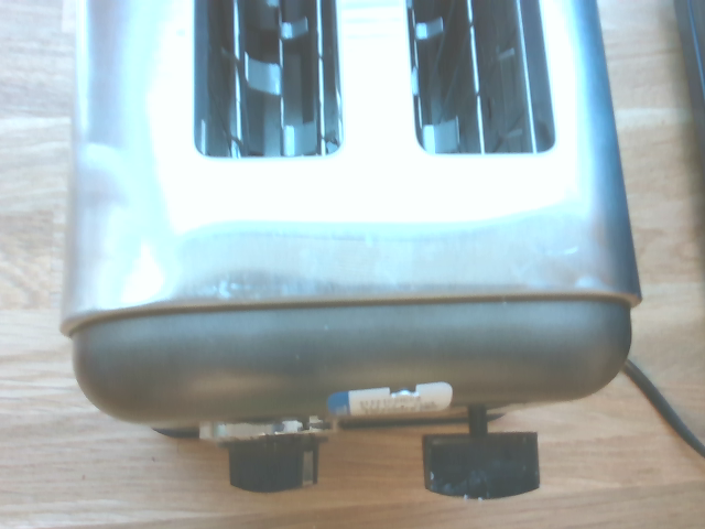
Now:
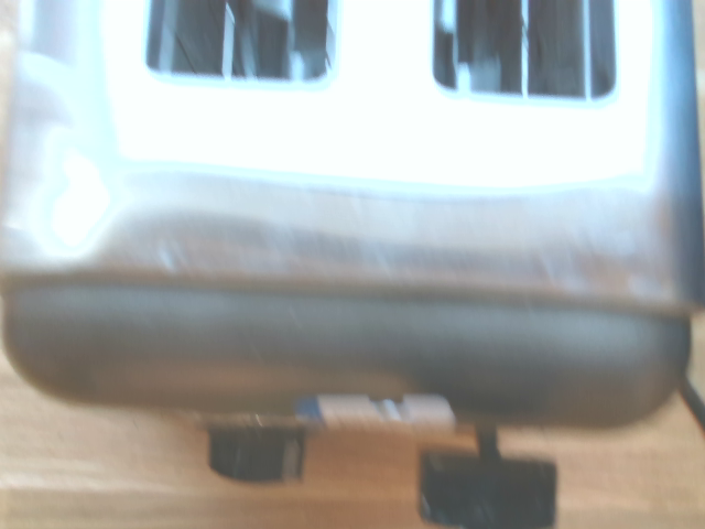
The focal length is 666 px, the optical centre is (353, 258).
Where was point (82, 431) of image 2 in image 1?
[103, 470]
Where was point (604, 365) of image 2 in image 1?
[566, 346]
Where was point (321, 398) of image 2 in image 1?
[350, 393]
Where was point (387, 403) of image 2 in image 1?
[403, 393]
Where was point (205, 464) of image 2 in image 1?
[221, 489]
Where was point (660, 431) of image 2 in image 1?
[620, 417]
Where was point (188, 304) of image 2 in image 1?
[242, 327]
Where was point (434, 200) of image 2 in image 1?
[426, 229]
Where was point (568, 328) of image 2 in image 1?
[537, 320]
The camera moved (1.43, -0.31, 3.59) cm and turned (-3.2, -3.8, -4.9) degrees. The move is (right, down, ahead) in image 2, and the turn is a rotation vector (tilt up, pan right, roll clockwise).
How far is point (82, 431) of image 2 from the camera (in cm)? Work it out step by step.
In image 1: (103, 470)
Lens distortion: small
With the camera's turn undone = (103, 470) rotated by (3.2, 3.8, 4.9) degrees = (141, 406)
Disparity in x = 141 − 82 = 59 px
Pixels from centre = 141 − 353 = -212 px
Depth = (focal length × move right − pixels from centre × move ahead) ÷ disparity = (666 × 1.43 − (-212) × 3.59) ÷ 59 = (952.38 − (-761.08)) ÷ 59 = 1713.46 ÷ 59 = 29.0 cm
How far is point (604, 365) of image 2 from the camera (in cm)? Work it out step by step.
In image 1: (566, 346)
Lens distortion: small
With the camera's turn undone = (566, 346) rotated by (3.2, 3.8, 4.9) degrees = (607, 330)
Disparity in y = 330 − 365 = -35 px
Pixels from centre = 330 − 258 = 72 px
Depth = (focal length × move down − pixels from centre × move ahead) ÷ disparity = (666 × (-0.31) − 72 × 3.59) ÷ (-35) = (-206.46 − 258.48) ÷ (-35) = -464.94 ÷ (-35) = 13.3 cm
